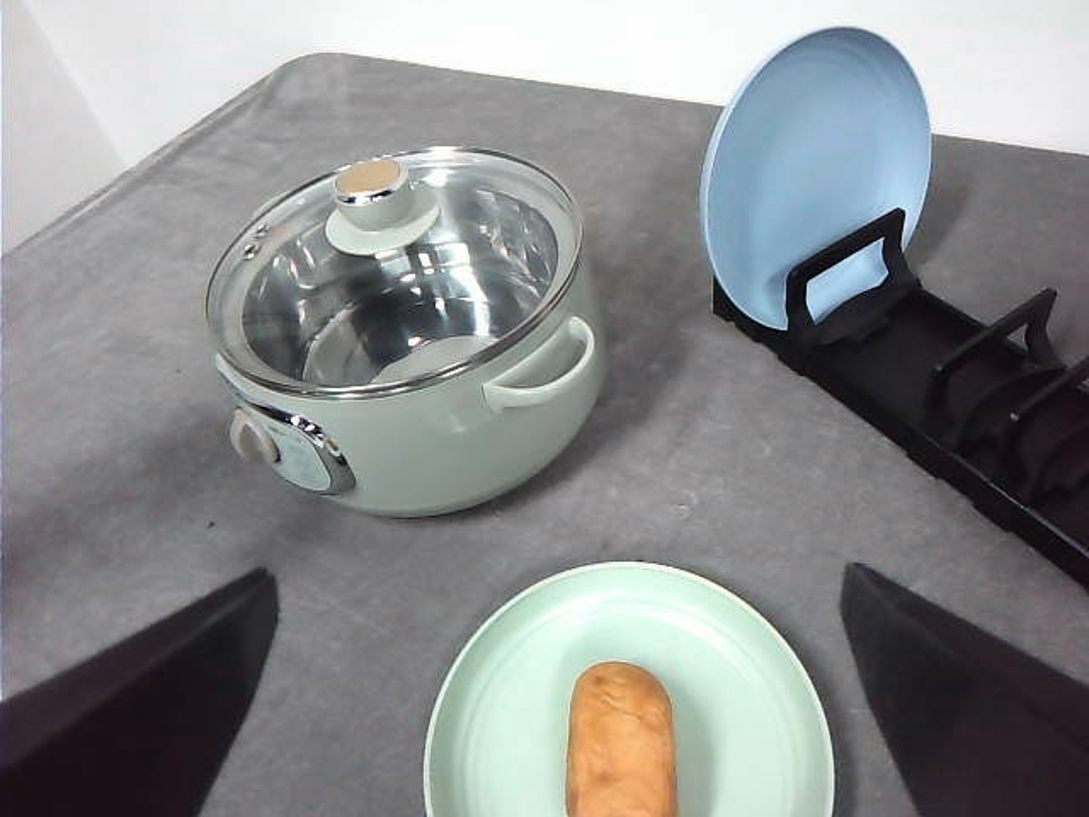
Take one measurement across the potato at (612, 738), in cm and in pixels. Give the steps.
Actual size ≈ 4.9 cm
Edge pixels: (569, 738), (674, 738)
Size in pixels = 674 - 569 = 105 px
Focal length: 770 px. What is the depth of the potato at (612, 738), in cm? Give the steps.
Distance = focal length * actual size / size in pixels = 770 * 4.9 / 105 = 35.9 cm
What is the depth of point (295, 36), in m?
1.067
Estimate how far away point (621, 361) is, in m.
0.586
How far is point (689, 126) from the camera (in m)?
0.795
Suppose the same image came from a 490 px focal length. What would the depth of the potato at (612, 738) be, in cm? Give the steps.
Distance = focal length * actual size / size in pixels = 490 * 4.9 / 105 = 22.9 cm
